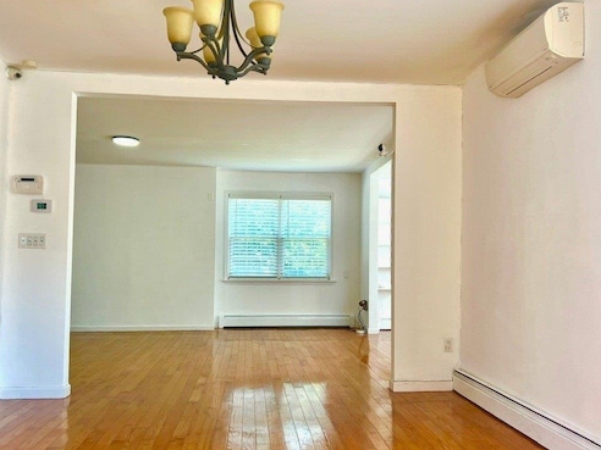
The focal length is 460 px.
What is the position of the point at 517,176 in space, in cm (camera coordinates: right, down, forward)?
(140, -31, 298)

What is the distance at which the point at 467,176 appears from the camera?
147 inches

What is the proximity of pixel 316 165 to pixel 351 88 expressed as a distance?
123 inches

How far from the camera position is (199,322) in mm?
7025

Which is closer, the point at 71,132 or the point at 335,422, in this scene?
the point at 335,422

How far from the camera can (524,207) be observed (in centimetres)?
289

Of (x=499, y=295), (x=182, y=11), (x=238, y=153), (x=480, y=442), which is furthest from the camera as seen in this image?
(x=238, y=153)

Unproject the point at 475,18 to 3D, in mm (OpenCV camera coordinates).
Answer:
(1038, -1219, 2778)

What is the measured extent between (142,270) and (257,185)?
2194 millimetres

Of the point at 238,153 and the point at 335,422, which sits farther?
the point at 238,153

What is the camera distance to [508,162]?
3.09 m

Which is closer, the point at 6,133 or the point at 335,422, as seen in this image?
the point at 335,422

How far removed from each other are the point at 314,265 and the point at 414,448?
5034mm

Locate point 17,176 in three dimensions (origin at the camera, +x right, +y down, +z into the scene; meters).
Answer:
(-2.15, -0.37, 3.56)

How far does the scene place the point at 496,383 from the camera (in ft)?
10.3

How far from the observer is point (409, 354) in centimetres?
371

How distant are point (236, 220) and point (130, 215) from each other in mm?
1600

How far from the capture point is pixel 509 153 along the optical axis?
308 centimetres

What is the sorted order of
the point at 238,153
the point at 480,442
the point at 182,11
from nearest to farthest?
the point at 182,11 < the point at 480,442 < the point at 238,153

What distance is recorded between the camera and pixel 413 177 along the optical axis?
12.5ft

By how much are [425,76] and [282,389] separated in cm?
276

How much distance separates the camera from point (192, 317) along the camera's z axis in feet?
23.0

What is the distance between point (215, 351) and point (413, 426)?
10.0 feet
